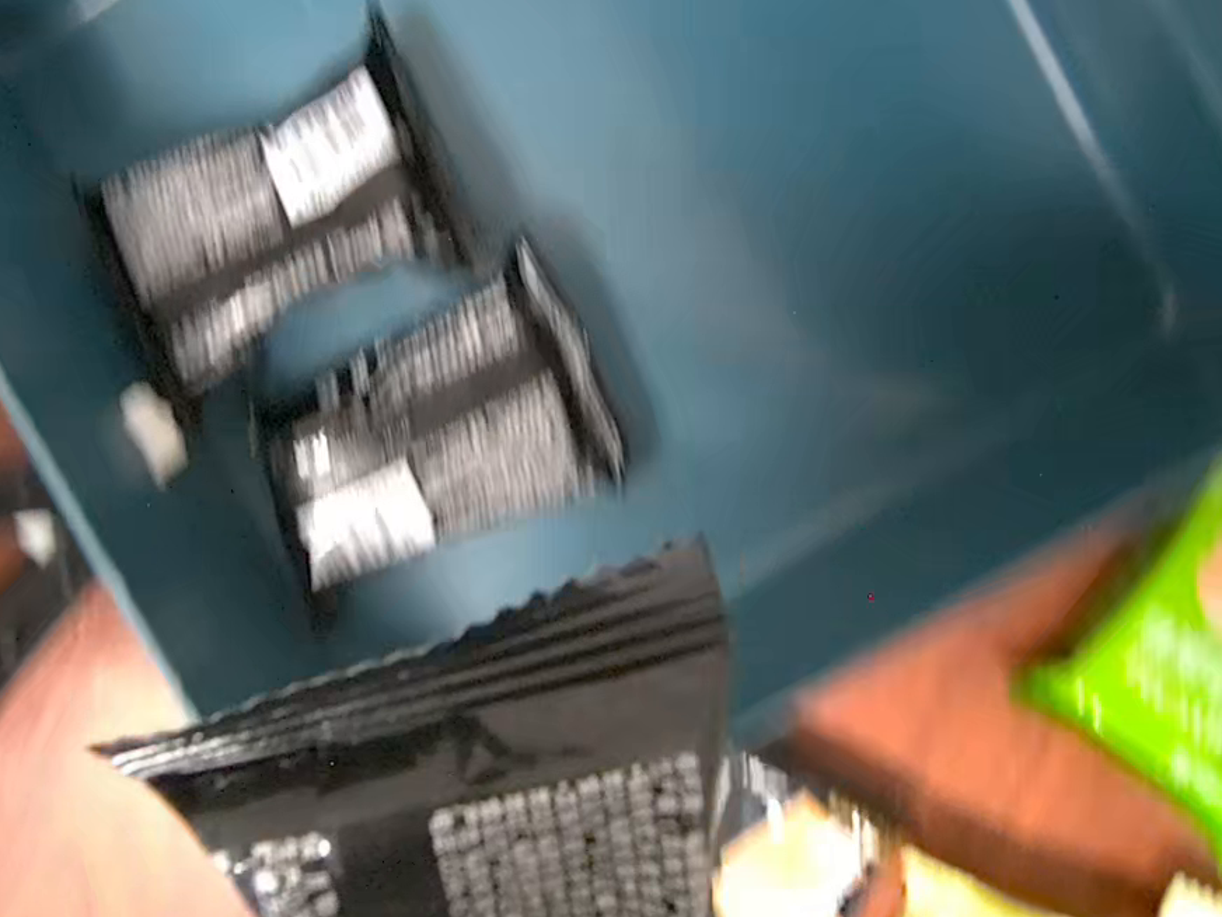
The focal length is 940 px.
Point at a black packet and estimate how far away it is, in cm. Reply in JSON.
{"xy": [463, 429], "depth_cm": 19.3}
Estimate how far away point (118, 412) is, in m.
0.181
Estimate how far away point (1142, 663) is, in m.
0.191
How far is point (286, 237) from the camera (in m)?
0.190
